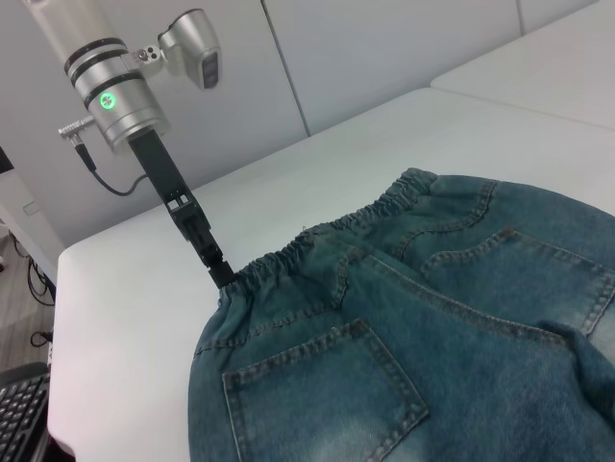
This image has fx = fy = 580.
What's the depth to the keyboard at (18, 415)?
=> About 50.8 cm.
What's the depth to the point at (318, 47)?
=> About 89.0 cm.
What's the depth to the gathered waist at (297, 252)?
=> About 53.5 cm.
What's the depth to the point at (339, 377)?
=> About 40.1 cm.
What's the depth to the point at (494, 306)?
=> About 41.1 cm.
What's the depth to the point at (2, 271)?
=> About 272.2 cm.
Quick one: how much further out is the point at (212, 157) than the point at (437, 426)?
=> About 56.4 cm.
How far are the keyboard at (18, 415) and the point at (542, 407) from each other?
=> About 42.8 cm.
